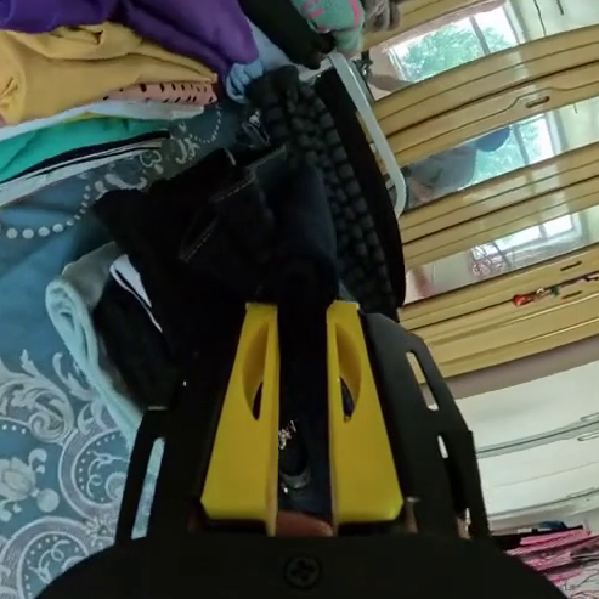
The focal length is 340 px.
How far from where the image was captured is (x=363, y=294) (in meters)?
0.614

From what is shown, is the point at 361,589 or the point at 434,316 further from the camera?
the point at 434,316

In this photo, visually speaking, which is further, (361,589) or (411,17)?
(411,17)

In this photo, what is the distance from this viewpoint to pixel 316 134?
1.722ft

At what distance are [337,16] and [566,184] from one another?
112.3 centimetres

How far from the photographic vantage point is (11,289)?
10.34 inches

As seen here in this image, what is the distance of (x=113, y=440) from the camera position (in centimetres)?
31.5

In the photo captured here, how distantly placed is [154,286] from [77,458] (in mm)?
203

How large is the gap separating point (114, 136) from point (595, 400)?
91.73 inches

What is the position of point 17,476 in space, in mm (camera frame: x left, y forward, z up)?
(251, 214, -153)

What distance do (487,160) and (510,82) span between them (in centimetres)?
32.0

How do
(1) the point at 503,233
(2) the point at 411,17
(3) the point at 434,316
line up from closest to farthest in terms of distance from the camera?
(2) the point at 411,17 → (1) the point at 503,233 → (3) the point at 434,316

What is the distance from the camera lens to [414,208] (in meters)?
1.292

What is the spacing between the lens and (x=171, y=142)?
522mm

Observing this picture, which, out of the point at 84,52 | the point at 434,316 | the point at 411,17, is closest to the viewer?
the point at 84,52

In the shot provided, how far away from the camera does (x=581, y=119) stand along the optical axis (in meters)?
0.933

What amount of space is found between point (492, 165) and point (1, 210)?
1437mm

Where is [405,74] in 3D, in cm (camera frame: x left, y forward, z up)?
(-36.9, 102.8, 79.4)

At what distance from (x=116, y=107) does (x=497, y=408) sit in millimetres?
2048

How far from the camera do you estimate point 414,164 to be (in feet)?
3.983

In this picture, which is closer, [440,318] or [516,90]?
[516,90]

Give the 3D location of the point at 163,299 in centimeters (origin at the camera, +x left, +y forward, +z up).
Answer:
(10.0, 24.0, 0.1)

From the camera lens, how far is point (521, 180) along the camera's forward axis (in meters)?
1.106
